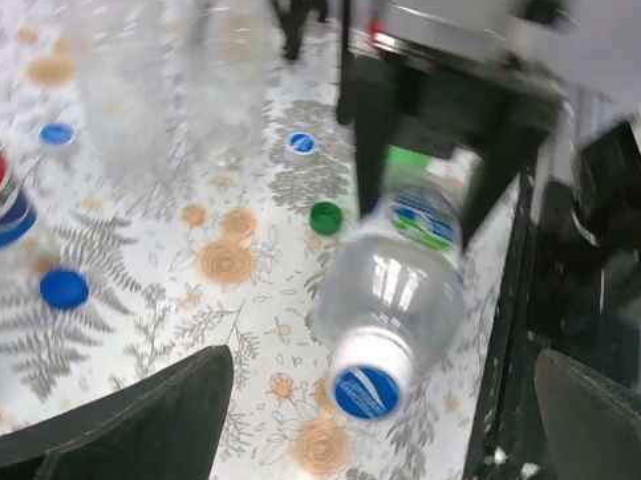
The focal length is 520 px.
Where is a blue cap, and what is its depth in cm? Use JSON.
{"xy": [64, 289], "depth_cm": 37.9}
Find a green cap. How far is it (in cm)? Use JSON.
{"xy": [327, 216], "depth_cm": 47.6}
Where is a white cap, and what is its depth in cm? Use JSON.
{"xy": [370, 373], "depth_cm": 18.3}
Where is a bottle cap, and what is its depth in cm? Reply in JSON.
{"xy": [56, 134], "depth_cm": 43.7}
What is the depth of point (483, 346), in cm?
45.7
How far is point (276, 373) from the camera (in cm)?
39.8
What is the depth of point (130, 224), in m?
0.428
